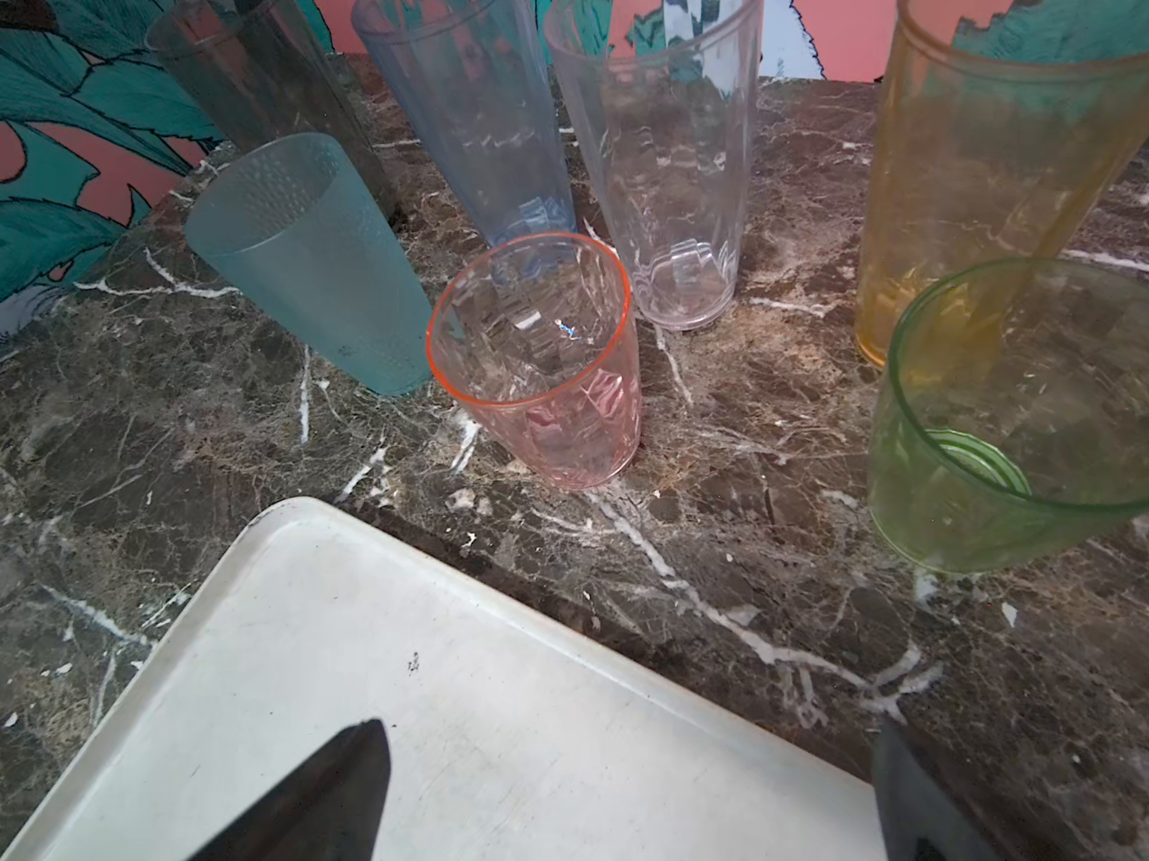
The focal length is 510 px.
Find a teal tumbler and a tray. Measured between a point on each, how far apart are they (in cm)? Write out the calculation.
Teal tumbler: pixel (290, 229), depth ≈ 21.4 cm
Tray: pixel (580, 782), depth ≈ 20.1 cm
Offset across the image ≈ 24.5 cm
Depth offset = 21.4 - 20.1 = 1.3 cm
Straight-line distance = √(offset across the image² + depth offset²) = √(24.5² + 1.3²) = 24.5 cm
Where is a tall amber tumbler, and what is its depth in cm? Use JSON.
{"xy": [1025, 98], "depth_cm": 13.7}
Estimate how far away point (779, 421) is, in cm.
25.7
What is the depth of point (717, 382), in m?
0.28
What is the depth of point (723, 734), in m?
0.20
